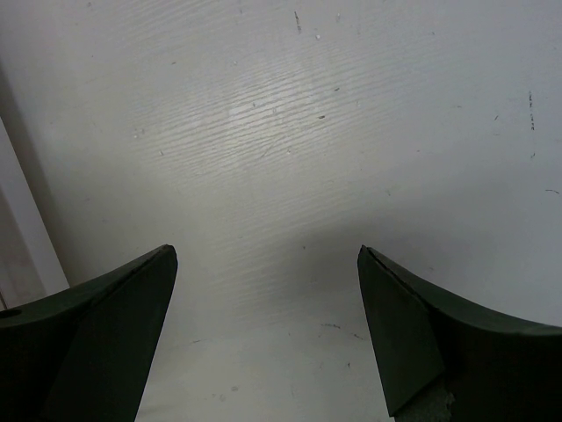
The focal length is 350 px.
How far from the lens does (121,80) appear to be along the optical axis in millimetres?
265

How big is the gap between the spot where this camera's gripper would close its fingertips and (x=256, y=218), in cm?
12.1

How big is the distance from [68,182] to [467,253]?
322mm

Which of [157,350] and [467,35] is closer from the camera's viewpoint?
[467,35]

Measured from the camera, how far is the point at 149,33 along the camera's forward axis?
257 millimetres

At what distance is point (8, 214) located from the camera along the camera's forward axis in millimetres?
250

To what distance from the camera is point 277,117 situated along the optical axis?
25.5cm

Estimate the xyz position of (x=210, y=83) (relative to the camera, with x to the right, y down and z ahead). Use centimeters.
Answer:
(-5.3, -9.9, 25.7)

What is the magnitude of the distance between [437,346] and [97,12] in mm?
313

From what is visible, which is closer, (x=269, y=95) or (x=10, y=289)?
(x=269, y=95)

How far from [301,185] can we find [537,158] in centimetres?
16.6

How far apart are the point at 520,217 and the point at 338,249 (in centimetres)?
13.2

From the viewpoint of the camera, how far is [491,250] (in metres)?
0.250

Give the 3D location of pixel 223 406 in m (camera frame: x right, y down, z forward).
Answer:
(-0.051, 0.166, 0.298)

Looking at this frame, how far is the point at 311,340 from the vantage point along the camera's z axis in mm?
279

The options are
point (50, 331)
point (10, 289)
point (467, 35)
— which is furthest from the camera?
point (10, 289)

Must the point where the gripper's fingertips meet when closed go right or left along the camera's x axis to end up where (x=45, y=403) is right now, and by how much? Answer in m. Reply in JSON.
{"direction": "left", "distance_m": 0.043}

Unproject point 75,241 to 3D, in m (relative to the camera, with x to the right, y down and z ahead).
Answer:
(-0.175, 0.021, 0.291)

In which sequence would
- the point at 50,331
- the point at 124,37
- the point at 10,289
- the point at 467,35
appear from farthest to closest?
1. the point at 10,289
2. the point at 124,37
3. the point at 467,35
4. the point at 50,331

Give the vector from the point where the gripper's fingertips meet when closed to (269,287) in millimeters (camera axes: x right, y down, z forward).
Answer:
(-3, 40, 126)

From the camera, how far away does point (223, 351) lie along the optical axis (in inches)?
11.41

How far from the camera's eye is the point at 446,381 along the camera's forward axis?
73 mm

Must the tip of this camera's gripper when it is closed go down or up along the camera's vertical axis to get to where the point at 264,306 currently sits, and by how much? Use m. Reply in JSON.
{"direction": "down", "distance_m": 0.056}

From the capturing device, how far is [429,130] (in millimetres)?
243

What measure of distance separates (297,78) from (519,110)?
0.155 m

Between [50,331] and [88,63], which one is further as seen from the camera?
[88,63]

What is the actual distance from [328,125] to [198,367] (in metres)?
0.229
